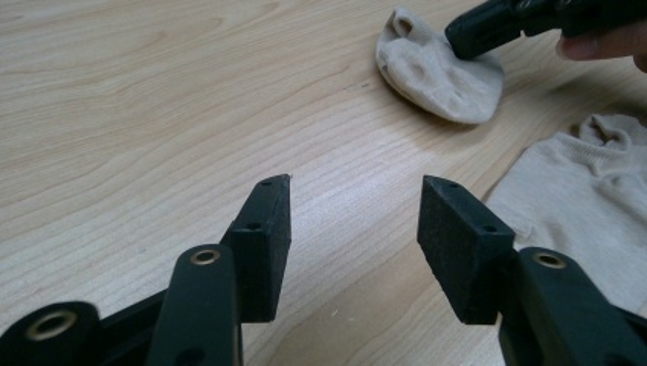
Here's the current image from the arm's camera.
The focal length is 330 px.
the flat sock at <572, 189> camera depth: 18 centimeters
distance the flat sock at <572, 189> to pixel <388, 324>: 13 centimeters
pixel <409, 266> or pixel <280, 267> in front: pixel <280, 267>
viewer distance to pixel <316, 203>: 17 centimeters
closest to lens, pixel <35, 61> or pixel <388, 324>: pixel <388, 324>
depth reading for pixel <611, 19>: 18 centimeters
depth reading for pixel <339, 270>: 15 centimeters
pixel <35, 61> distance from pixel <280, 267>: 23 centimeters
